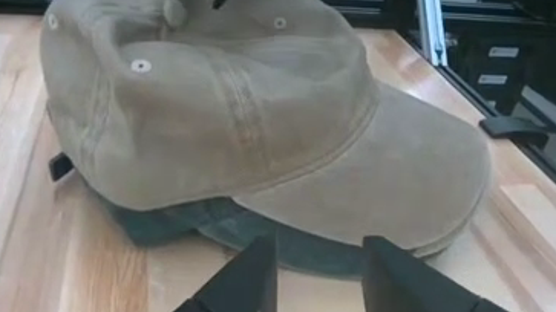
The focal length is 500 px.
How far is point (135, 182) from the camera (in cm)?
24.6
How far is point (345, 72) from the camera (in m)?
0.27
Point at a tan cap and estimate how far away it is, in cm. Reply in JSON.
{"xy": [245, 95], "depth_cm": 23.4}
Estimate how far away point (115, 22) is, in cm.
23.6
